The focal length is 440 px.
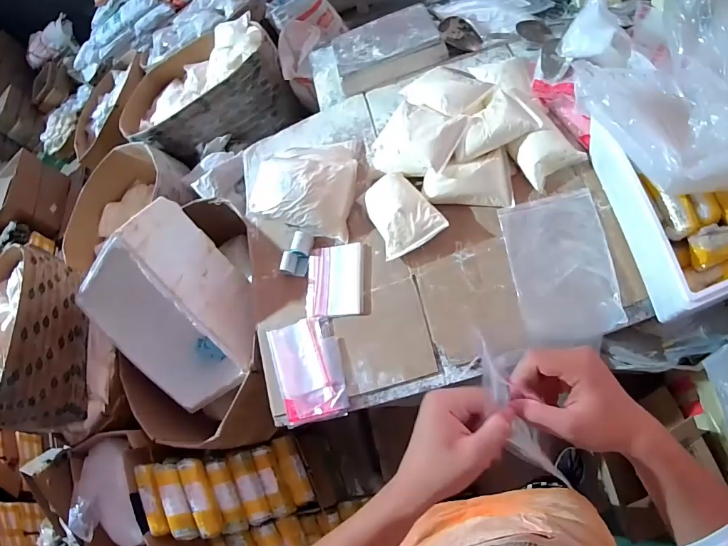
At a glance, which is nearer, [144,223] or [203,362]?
[144,223]

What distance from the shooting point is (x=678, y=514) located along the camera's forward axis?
286 mm

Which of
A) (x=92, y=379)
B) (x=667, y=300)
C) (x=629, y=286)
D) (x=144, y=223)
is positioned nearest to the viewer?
(x=667, y=300)

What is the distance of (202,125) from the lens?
174.8cm

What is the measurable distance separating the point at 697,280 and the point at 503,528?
580 millimetres

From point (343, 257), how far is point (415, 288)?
0.19m

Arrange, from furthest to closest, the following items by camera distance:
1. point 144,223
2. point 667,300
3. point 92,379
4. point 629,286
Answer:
point 92,379
point 144,223
point 629,286
point 667,300

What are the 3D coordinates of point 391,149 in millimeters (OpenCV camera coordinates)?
(63, -307, 1058)

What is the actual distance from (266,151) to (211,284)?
0.44m

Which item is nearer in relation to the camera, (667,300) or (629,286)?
(667,300)

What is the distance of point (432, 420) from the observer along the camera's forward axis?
0.33m

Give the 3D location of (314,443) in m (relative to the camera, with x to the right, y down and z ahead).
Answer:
(-0.199, 0.627, 1.540)

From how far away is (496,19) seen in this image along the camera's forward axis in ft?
3.73

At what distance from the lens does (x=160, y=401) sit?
1.32 meters

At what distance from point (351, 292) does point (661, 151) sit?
737 millimetres

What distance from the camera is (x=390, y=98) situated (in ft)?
3.90

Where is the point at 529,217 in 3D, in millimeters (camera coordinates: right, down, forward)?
(368, -124, 924)

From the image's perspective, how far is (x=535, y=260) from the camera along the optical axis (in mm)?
907

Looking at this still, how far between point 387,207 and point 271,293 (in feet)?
1.25

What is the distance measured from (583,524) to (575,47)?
1043 mm

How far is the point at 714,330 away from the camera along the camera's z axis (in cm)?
76.8

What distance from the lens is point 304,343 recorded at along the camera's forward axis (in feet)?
3.44

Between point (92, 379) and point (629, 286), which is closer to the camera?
point (629, 286)
